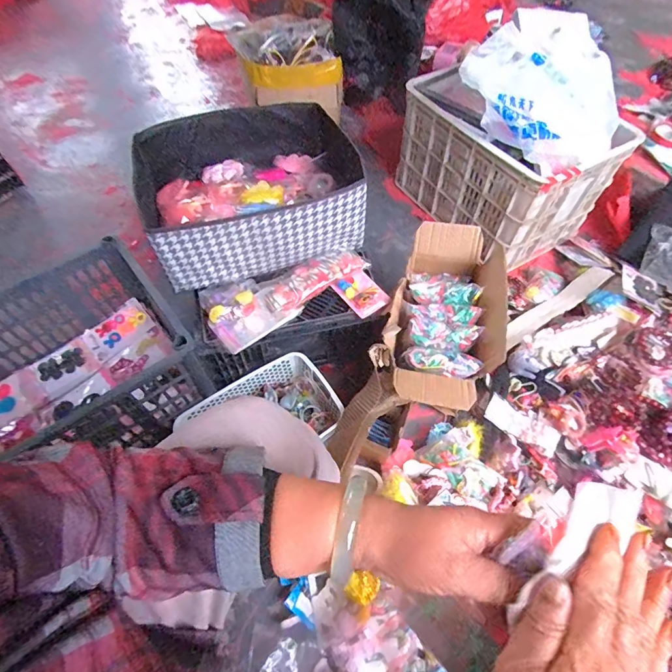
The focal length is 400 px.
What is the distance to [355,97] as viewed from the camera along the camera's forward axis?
4.768 ft

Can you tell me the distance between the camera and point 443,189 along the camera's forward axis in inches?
44.50

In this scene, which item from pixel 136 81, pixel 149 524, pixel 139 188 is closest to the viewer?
pixel 149 524

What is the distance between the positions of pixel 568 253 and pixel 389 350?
0.705 m

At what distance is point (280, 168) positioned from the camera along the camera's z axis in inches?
36.34

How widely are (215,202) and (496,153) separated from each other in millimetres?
643

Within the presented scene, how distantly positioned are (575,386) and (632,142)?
59.0 centimetres

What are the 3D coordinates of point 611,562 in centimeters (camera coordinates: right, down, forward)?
(15.9, 13.0, 23.1)

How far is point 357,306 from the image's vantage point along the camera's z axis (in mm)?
806

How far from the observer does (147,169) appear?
0.882m

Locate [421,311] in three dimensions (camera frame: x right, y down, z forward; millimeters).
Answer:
(168, -48, 784)

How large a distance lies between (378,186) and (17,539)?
1.302m

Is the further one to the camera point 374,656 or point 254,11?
point 254,11

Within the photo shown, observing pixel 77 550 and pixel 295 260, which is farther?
pixel 295 260

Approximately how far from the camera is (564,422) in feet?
2.669

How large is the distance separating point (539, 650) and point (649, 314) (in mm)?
919

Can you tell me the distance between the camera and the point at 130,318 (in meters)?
0.894

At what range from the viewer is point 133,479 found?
0.289 metres

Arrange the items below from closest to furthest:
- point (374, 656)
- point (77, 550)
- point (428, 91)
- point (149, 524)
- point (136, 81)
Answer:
point (77, 550), point (149, 524), point (374, 656), point (428, 91), point (136, 81)

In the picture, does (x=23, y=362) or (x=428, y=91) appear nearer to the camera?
(x=23, y=362)

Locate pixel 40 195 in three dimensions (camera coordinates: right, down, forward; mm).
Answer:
(-992, -471, 1345)

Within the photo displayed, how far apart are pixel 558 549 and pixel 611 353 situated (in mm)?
759

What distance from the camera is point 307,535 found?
0.276m
